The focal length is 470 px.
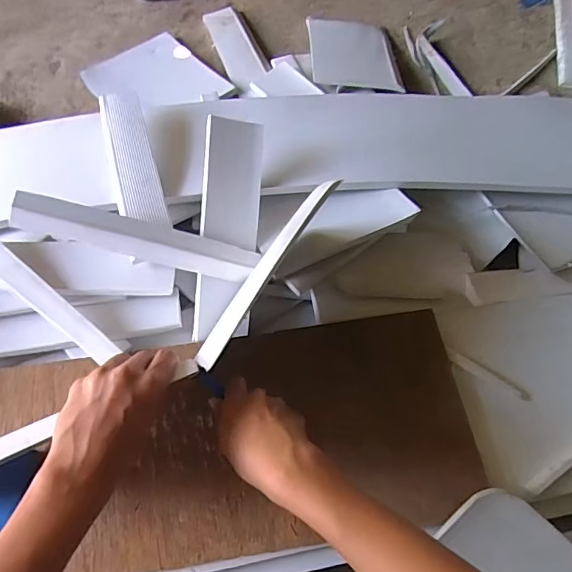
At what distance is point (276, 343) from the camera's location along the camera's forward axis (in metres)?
0.560

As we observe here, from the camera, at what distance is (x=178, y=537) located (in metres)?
0.467

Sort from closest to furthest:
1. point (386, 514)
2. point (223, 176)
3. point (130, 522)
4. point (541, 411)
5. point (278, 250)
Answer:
1. point (386, 514)
2. point (278, 250)
3. point (130, 522)
4. point (541, 411)
5. point (223, 176)

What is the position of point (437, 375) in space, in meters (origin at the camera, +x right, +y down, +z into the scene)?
(0.168, 0.100, 0.527)

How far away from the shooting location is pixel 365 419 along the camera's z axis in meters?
0.511

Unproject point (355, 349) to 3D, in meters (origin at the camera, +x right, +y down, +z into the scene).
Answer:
(0.080, 0.074, 0.546)

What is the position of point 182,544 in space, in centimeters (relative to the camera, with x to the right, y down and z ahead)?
(-10.2, 25.3, 46.5)

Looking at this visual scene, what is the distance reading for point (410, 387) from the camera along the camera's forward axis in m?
0.520

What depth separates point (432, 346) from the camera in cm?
54.1

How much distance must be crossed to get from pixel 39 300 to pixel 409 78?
0.734 meters

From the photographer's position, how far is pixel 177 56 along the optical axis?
867 mm

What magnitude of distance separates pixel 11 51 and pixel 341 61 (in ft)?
2.031

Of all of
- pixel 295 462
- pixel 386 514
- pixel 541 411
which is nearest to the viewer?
pixel 386 514

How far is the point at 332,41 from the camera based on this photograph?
2.845 feet

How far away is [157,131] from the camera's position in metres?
0.685

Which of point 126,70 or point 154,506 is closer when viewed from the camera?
point 154,506

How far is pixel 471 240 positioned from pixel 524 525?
370 millimetres

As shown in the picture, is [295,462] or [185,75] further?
[185,75]

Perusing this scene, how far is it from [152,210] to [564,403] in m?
0.532

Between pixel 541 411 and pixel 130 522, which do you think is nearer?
pixel 130 522

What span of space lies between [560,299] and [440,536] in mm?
370

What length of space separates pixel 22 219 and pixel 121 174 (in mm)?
134

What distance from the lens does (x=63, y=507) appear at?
0.959ft
